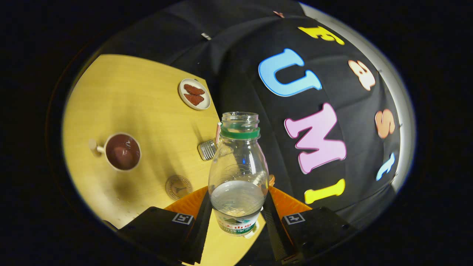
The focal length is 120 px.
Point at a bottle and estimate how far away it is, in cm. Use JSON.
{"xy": [238, 181], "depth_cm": 9.7}
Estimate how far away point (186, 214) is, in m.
0.076
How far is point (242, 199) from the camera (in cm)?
9.6
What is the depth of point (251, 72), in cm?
60.9
